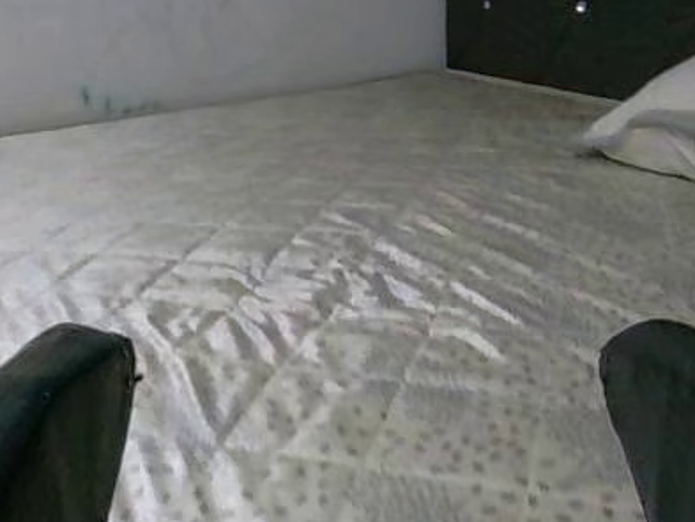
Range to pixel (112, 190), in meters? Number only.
0.969

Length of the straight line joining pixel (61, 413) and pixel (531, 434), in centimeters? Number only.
41.4

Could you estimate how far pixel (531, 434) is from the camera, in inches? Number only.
17.7

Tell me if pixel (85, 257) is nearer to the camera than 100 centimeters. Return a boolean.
True

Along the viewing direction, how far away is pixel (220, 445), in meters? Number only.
0.455

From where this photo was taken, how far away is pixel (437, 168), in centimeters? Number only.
100.0

